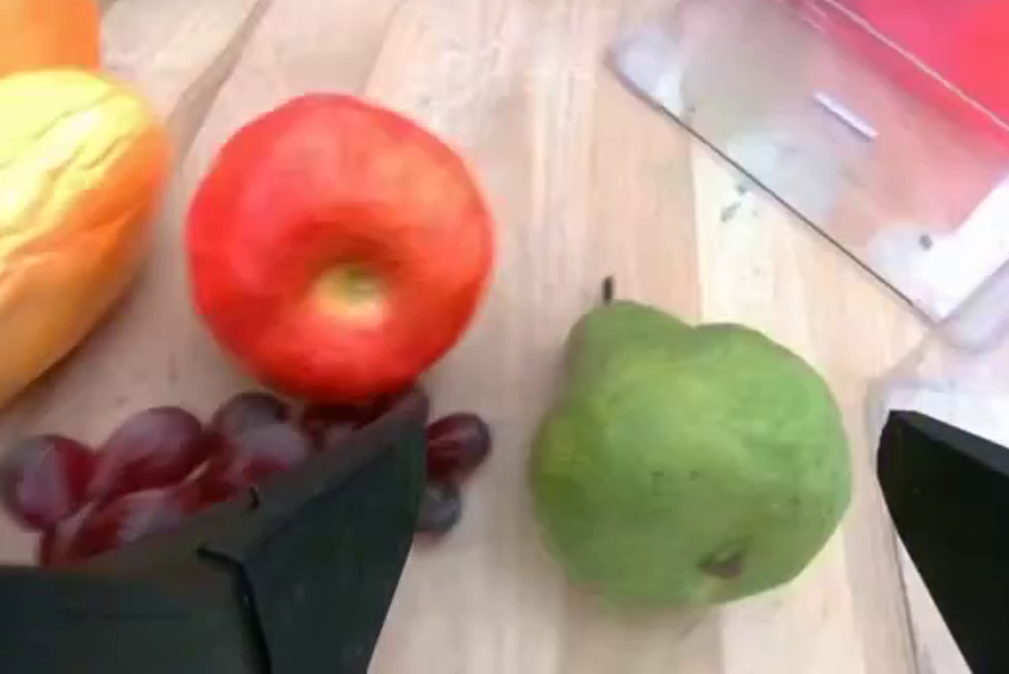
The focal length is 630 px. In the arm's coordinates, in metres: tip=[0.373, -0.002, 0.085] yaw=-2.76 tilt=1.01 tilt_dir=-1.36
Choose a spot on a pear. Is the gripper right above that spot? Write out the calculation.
Pear: pixel (689, 456)
Where the gripper would land: (602, 490)
Offset right in the picture ≈ 0.016 m
Offset up in the picture ≈ 0.004 m
Picture right, in the arm's axes = (cos(yaw), sin(yaw)) = (cos(-2.76), sin(-2.76)) = (-0.928, -0.372)
Picture up, in the arm's axes = (-sin(yaw), cos(yaw)) = (0.372, -0.928)
Move = offset right × picture right + offset up × picture up = 0.016 × (-0.928, -0.372) + 0.004 × (0.372, -0.928) = (-0.013, -0.010) m
New position = tip + move = (0.373, -0.002) + (-0.013, -0.010) = (0.360, -0.012) m
Length of the move = √((-0.013)² + (-0.010)²) = 0.016 m
Lined up (within 0.02 m)? 0.016 < 0.02, so yes
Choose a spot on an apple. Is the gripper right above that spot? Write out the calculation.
Apple: pixel (338, 245)
Where the gripper would land: (602, 490)
Offset right in the picture ≈ -0.063 m
Offset up in the picture ≈ 0.046 m
Picture right, in the arm's axes = (cos(yaw), sin(yaw)) = (cos(-2.76), sin(-2.76)) = (-0.928, -0.372)
Picture up, in the arm's axes = (-sin(yaw), cos(yaw)) = (0.372, -0.928)
Move = offset right × picture right + offset up × picture up = -0.063 × (-0.928, -0.372) + 0.046 × (0.372, -0.928) = (0.076, -0.019) m
New position = tip + move = (0.373, -0.002) + (0.076, -0.019) = (0.449, -0.021) m
Length of the move = √(0.076² + (-0.019)²) = 0.078 m
Lined up (within 0.02 m)? 0.078 ≥ 0.02, so no
